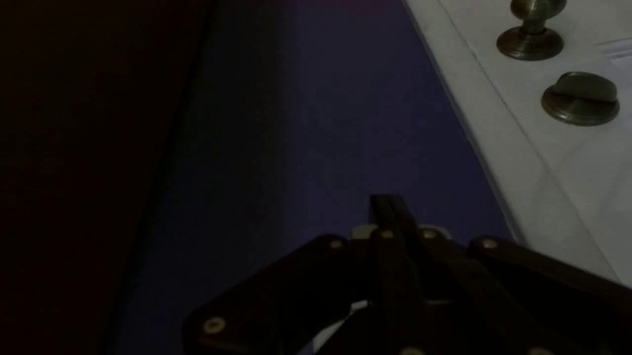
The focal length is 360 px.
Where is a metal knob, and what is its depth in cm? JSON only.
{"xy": [580, 101], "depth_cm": 33.3}
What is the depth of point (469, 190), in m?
0.30
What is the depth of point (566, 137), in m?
0.33
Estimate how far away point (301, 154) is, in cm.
36.1
